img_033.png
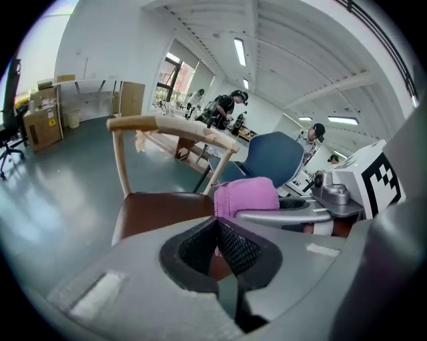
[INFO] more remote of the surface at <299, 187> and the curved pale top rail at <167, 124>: the surface at <299, 187>
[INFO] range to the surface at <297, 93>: 2.39 m
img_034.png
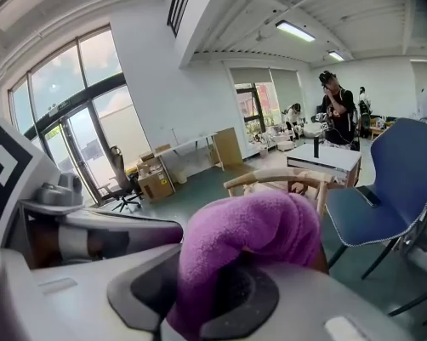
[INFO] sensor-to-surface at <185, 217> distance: 1.43 m
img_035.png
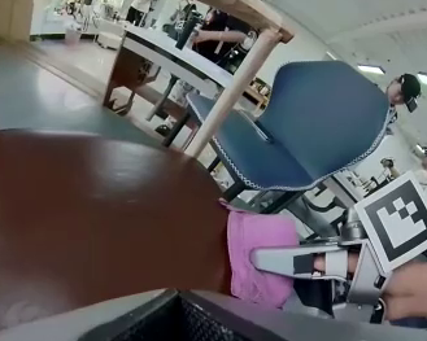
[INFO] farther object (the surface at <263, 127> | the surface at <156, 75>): the surface at <156, 75>
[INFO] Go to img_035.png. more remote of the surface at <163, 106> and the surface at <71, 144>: the surface at <163, 106>
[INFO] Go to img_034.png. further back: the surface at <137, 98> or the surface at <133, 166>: the surface at <133, 166>
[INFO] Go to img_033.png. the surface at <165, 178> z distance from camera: 0.93 m
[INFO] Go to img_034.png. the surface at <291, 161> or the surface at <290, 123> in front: the surface at <291, 161>
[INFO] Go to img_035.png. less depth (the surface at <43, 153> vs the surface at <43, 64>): the surface at <43, 153>
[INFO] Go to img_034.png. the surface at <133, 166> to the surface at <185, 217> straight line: 1.96 m
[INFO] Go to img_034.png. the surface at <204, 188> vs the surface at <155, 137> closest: the surface at <204, 188>
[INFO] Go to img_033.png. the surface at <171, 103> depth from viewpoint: 3.04 m
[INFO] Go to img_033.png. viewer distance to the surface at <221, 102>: 1.50 m
